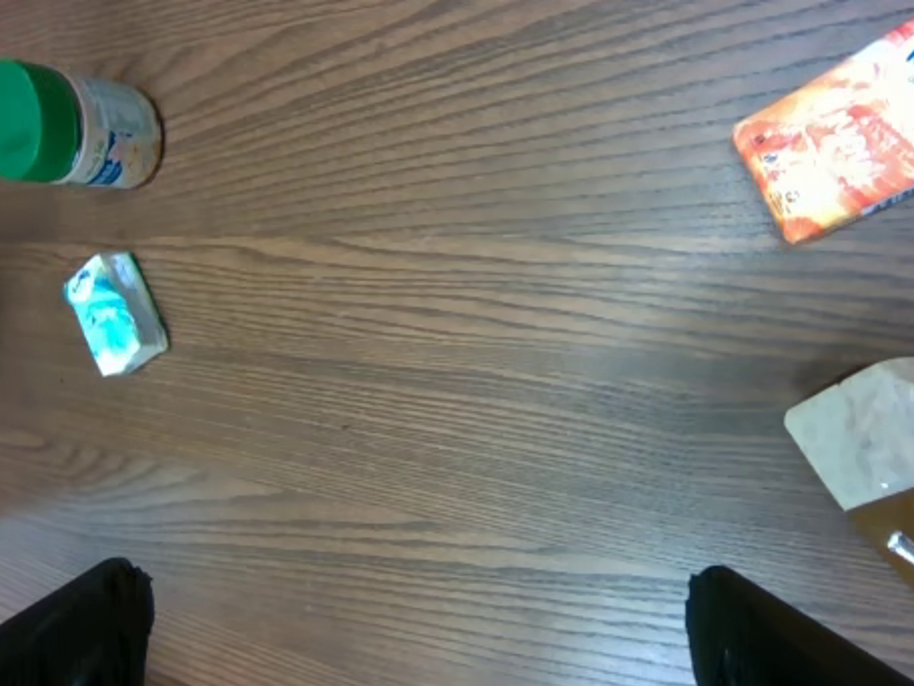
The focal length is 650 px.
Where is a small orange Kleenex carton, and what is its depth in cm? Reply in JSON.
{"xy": [894, 121], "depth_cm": 22.9}
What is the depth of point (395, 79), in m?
0.345
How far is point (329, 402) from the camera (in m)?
0.400
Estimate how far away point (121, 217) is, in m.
0.457
